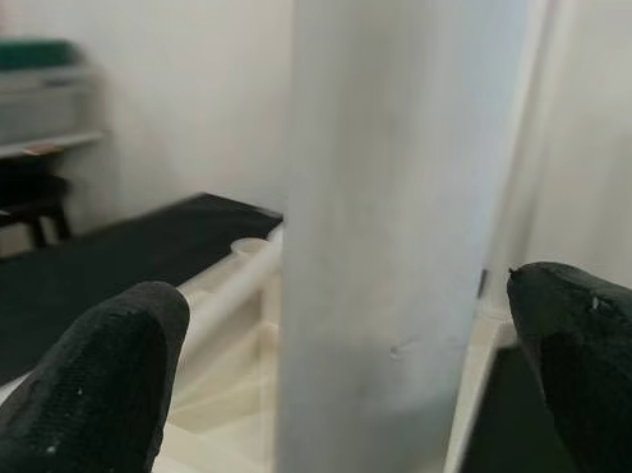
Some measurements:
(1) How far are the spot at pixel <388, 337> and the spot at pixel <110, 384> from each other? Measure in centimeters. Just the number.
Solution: 4.4
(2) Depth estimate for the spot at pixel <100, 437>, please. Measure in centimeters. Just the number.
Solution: 6.4
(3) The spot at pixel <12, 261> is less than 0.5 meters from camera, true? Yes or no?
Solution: No.
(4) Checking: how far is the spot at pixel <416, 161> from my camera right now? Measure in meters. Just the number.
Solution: 0.073
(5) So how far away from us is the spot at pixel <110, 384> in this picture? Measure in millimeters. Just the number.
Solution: 68
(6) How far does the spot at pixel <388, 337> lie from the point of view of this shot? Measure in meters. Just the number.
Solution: 0.089
